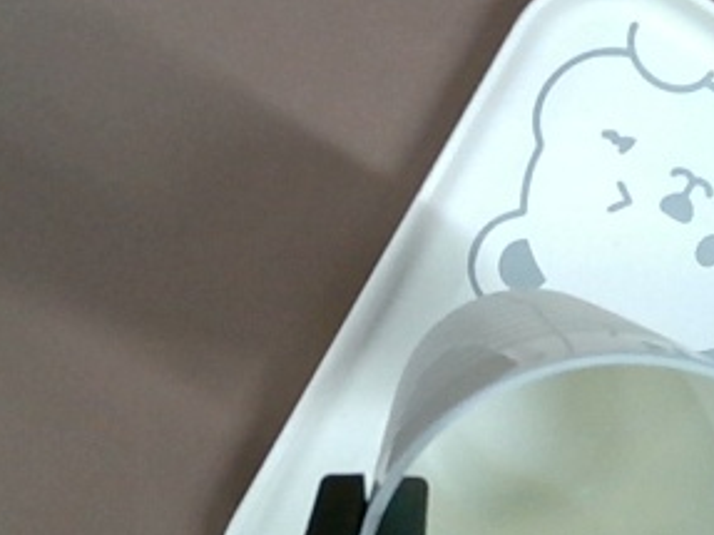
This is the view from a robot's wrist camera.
- Which is further into the scene, the spot at (364,250) or the spot at (546,434)? Reply in plain English.
- Of the spot at (364,250) and the spot at (546,434), the more distant from the viewpoint is the spot at (364,250).
- Which is further into the scene, the spot at (70,43) or the spot at (598,441)? Reply in plain English.
- Of the spot at (70,43) and the spot at (598,441), the more distant from the viewpoint is the spot at (70,43).
- How far back from the lens is the spot at (172,90) (centimeters)? Reply in plain English.
- The distance from the camera to the spot at (172,90) is 25.9 cm.
- How far away does the spot at (70,357) sit from the point where this was shot (centimeters)? Reply in plain English.
- The scene depth at the spot at (70,357) is 27.3 cm.
- Camera distance of the spot at (536,68) (centimeters)? Reply in plain English.
- In this image, the depth of the spot at (536,68) is roughly 25.8 cm.
- Find the real distance, not the image one, between the spot at (172,90) and the spot at (70,43). (in centimeters) Reply in plain English.
- The segment joining the spot at (172,90) and the spot at (70,43) has a length of 2.9 cm.
- Please compute the straight-line distance between the spot at (536,68) and the spot at (598,441). (in centimeters) Reply in plain English.
- Straight-line distance, the spot at (536,68) to the spot at (598,441): 10.2 cm.
